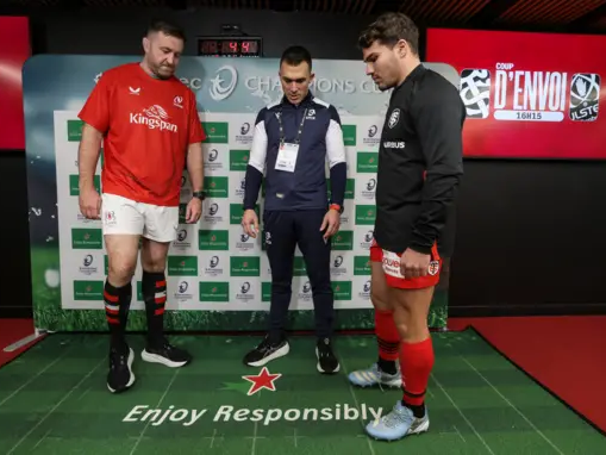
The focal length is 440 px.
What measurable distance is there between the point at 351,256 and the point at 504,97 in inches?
62.7

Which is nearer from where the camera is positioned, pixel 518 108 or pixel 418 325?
pixel 418 325

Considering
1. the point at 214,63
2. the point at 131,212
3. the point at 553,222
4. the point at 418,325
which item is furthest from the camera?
the point at 553,222

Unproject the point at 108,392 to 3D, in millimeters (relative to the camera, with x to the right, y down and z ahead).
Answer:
(-955, 811, 2142)

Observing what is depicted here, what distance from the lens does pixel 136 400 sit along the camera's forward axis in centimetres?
207

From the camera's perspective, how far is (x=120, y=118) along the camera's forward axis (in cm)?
213

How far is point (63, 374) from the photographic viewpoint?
7.60ft

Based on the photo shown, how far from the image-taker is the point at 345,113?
285cm

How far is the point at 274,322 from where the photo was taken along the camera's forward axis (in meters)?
2.57

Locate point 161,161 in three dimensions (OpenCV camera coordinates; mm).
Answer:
(-715, -333, 2206)

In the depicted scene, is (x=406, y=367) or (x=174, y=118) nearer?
(x=406, y=367)

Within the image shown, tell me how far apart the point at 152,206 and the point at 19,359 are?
126cm

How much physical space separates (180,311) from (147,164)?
1.16 meters

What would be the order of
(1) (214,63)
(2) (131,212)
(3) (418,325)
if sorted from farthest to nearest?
(1) (214,63), (2) (131,212), (3) (418,325)

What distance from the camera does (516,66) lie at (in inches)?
126

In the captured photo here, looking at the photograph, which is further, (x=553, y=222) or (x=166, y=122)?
(x=553, y=222)

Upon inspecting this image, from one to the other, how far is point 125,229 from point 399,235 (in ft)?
4.35

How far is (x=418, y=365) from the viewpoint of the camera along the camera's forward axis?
171cm

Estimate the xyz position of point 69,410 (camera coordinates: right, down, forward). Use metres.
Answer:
(-1.06, 0.83, 1.97)

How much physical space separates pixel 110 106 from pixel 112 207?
494 millimetres

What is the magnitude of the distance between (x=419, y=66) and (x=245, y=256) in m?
1.68

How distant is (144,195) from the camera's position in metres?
2.17

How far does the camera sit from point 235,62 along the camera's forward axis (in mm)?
2765
